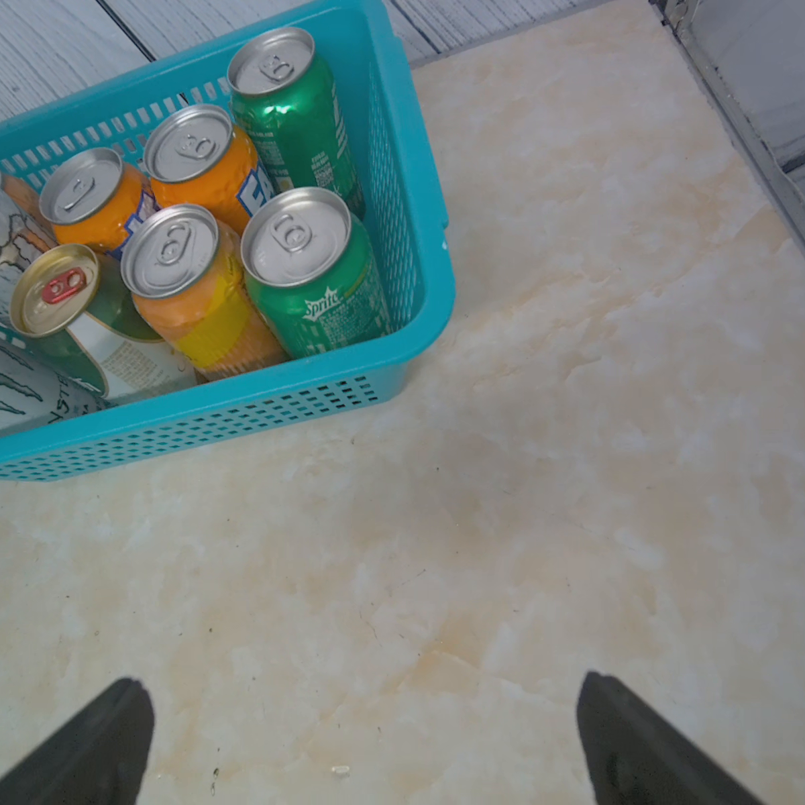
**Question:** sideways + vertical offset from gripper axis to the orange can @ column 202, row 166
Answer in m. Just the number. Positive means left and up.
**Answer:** (0.089, 0.097)

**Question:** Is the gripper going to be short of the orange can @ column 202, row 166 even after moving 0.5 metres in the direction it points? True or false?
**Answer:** false

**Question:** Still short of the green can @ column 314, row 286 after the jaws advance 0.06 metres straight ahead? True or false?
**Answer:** true

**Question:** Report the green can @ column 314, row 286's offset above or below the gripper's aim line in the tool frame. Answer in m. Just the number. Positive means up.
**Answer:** 0.051

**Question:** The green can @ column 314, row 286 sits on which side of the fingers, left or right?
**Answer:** left

